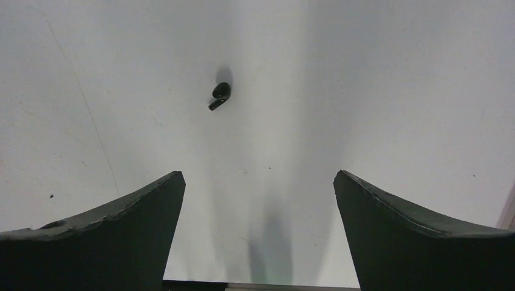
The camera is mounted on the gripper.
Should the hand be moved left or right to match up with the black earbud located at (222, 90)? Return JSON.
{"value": "left"}

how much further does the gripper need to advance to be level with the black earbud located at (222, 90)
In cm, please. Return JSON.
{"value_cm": 11.1}

